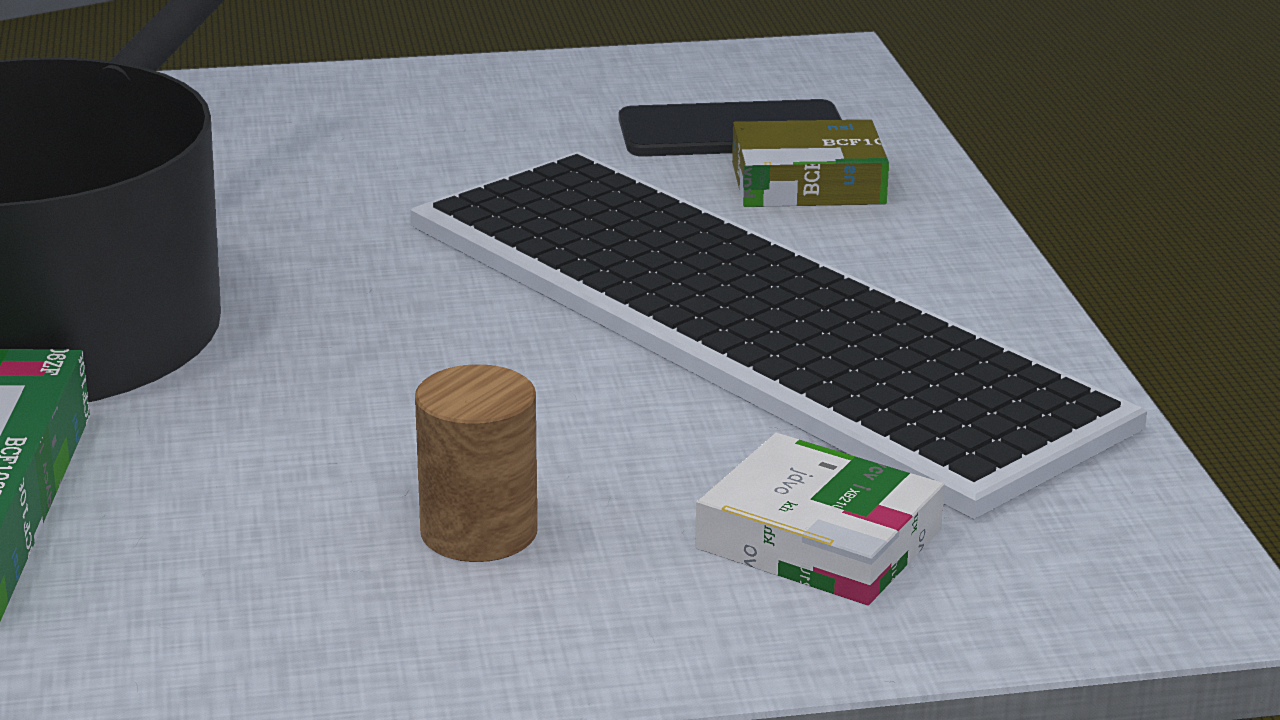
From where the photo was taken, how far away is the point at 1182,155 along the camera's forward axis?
3198mm

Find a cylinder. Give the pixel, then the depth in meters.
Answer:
[477,462], 1.073 meters

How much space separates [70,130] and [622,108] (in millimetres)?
373

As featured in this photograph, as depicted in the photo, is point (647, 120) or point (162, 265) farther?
point (647, 120)

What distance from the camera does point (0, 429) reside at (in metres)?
1.12

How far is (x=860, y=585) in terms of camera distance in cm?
106.7

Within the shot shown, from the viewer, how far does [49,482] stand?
1.13 metres

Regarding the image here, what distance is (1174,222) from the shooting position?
3.01 metres

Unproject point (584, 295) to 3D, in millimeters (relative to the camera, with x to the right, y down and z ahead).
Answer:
(-30, -35, 1311)

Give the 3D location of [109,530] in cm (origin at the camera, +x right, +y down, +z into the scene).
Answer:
(-24.6, 7.9, 112.0)

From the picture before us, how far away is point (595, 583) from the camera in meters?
1.08

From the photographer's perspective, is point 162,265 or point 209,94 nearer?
point 162,265

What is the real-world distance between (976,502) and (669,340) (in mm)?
212

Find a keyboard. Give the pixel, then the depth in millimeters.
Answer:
(785, 330), 1268 millimeters

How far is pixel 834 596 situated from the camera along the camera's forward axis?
3.534 feet

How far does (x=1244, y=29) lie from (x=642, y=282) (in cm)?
252.2

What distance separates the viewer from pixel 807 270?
4.377ft

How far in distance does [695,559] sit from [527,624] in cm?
9.2

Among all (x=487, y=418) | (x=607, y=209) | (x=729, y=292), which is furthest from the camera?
(x=607, y=209)
